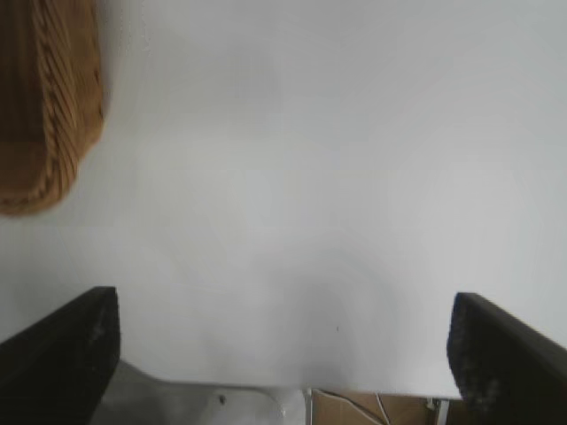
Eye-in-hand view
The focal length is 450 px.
The range from the camera to the point at (437, 19) is thirty centimetres.
The distance from the camera to the point at (380, 66) is thirty-one centimetres.
The point at (339, 112) and the point at (221, 161) sit about nine centimetres from each other.
The point at (367, 280) is at a depth of thirty-four centimetres.
The distance separating the point at (380, 66) and the point at (437, 19) is roughly five centimetres.
